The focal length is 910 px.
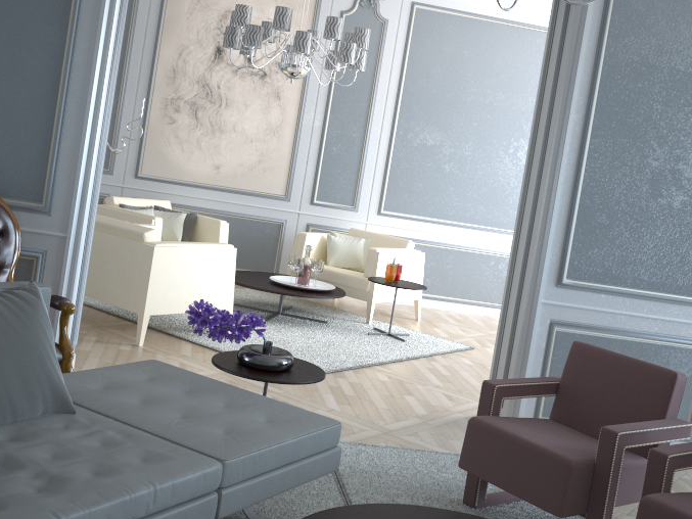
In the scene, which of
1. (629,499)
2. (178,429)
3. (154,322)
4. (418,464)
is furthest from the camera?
(154,322)

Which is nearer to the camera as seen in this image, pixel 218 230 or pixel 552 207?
pixel 552 207

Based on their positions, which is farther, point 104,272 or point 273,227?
point 273,227

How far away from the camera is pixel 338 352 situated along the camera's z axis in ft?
18.1

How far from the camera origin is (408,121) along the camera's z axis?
7.70 metres

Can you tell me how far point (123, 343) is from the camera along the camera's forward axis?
493cm

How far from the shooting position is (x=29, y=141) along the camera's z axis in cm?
378

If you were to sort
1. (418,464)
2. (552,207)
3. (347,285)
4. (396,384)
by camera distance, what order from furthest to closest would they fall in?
1. (347,285)
2. (396,384)
3. (552,207)
4. (418,464)

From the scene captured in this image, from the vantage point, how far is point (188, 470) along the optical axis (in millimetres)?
2228

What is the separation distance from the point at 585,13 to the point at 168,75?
13.6ft

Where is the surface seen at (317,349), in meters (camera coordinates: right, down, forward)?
(-0.17, 0.54, 5.50)

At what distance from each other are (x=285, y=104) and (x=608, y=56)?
3828 mm

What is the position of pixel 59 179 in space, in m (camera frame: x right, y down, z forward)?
(-1.21, -0.34, 3.82)

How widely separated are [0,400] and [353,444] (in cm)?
180

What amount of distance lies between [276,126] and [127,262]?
2828 mm

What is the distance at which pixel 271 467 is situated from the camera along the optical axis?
253 cm

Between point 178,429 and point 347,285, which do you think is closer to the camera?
point 178,429

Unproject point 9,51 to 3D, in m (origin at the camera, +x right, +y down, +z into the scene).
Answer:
(-1.40, -0.86, 3.72)

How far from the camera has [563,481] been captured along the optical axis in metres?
2.86

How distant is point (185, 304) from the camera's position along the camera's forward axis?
16.9 ft

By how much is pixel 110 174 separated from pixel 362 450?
439cm

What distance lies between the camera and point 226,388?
2997 mm

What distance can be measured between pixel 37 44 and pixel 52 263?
92 centimetres
